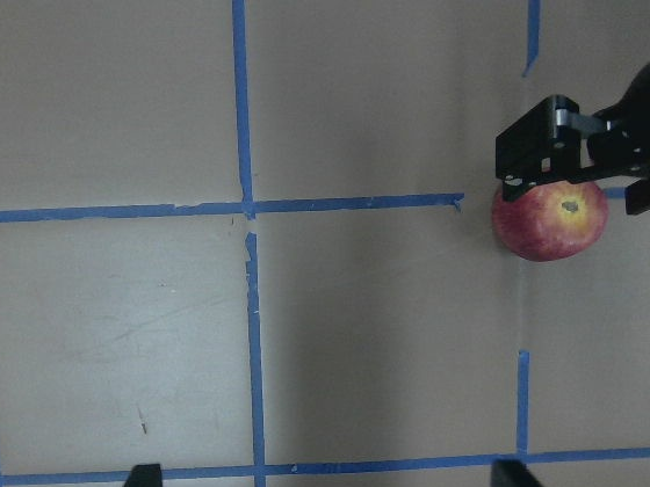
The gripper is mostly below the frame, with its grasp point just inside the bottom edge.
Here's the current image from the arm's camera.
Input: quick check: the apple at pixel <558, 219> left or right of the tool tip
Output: right
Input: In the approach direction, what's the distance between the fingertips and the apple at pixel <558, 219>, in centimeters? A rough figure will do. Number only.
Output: 25
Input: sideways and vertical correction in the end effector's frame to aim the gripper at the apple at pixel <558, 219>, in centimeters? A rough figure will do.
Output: right: 19, then up: 7
